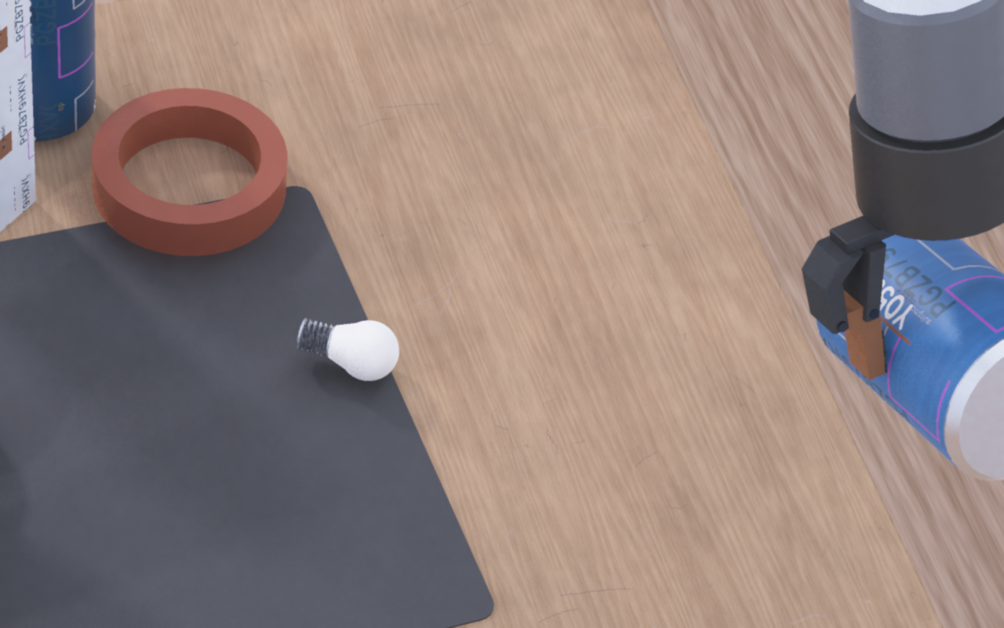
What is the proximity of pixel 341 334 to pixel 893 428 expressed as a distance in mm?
1189

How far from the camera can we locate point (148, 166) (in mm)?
1590

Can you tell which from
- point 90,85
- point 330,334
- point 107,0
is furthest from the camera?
point 107,0

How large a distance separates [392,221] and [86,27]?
193 mm

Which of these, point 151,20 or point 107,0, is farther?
point 107,0

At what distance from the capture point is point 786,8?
9.721ft

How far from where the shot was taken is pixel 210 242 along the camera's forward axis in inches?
60.67

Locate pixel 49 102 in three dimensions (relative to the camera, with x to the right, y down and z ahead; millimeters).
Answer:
(-243, -113, 1568)

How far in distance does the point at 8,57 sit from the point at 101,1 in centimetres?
142.5

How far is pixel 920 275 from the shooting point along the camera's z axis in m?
1.231

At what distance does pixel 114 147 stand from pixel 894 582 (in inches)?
18.61

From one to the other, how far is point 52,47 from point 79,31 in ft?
0.057

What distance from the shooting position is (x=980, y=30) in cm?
112.7

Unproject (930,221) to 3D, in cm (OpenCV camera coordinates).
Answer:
(17.1, -3.7, 117.0)

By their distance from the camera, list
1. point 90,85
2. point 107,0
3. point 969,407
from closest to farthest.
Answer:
1. point 969,407
2. point 90,85
3. point 107,0

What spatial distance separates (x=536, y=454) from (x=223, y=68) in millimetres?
322

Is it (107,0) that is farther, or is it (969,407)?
(107,0)

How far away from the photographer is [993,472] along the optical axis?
47.89 inches

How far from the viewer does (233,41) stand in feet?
5.459

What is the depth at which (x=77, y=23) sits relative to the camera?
154.1 centimetres

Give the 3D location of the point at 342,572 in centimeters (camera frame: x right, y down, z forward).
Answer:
(-7.7, 12.5, 141.2)

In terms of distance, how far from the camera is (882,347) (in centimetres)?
121.9

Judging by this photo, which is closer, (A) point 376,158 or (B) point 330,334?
(B) point 330,334
